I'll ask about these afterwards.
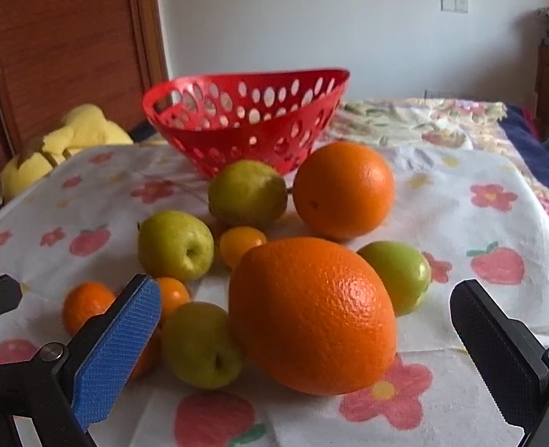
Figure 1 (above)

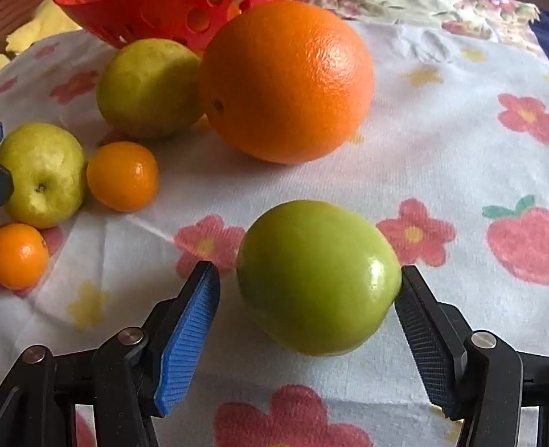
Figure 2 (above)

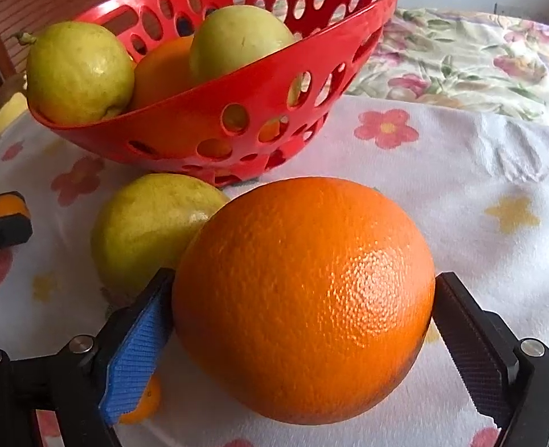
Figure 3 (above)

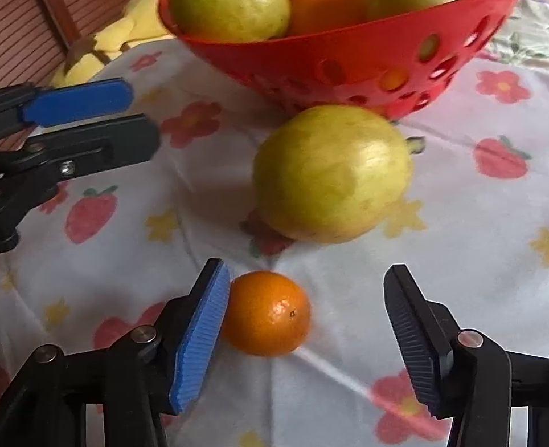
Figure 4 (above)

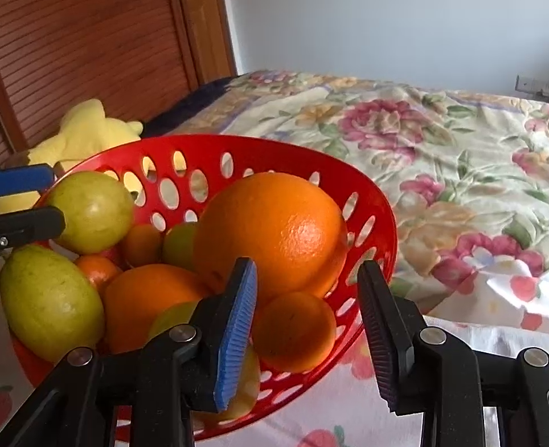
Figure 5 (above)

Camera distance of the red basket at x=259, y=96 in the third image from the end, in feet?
0.4 ft
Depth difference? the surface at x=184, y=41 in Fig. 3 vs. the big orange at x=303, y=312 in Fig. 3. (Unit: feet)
0.3 ft
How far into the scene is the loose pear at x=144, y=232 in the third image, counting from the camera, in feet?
0.4 ft
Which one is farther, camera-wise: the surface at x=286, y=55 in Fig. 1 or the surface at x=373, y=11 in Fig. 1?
the surface at x=286, y=55 in Fig. 1
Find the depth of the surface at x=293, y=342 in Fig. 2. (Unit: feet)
0.3 ft
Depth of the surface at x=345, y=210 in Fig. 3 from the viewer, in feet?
0.3 ft
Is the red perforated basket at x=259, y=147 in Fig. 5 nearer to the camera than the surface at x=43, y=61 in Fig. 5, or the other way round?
the red perforated basket at x=259, y=147 in Fig. 5
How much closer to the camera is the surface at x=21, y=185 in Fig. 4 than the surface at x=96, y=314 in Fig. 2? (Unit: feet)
0.2 ft
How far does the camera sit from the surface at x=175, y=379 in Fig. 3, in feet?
0.5 ft
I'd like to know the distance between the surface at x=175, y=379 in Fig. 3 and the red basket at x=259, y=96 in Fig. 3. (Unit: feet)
0.4 ft
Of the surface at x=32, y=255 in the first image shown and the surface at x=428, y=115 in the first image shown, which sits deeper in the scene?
the surface at x=428, y=115 in the first image shown
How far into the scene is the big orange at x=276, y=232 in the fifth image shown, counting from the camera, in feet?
0.5 ft
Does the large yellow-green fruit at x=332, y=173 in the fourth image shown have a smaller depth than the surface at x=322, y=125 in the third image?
yes
